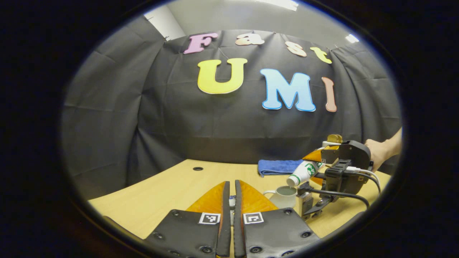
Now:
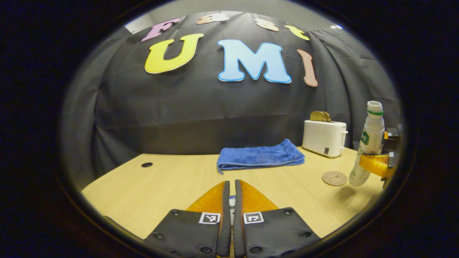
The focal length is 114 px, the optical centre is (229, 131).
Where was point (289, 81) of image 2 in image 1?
[314, 109]
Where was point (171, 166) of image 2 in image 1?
[220, 171]
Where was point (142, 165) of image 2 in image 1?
[193, 169]
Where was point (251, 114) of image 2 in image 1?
[284, 135]
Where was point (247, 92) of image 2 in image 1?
[282, 118]
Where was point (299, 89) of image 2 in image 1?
[321, 115]
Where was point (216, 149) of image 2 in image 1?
[254, 160]
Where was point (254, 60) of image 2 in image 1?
[288, 91]
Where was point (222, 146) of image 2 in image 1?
[259, 158]
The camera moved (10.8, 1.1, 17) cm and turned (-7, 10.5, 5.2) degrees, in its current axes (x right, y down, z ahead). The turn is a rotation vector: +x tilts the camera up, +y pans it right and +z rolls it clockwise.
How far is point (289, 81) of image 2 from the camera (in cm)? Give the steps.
Match in image 1: (314, 109)
Lens distortion: too large to triangulate
Depth ≈ 49.9 cm
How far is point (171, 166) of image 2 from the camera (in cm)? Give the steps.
Match in image 1: (220, 171)
Lens distortion: too large to triangulate
Depth ≈ 42.2 cm
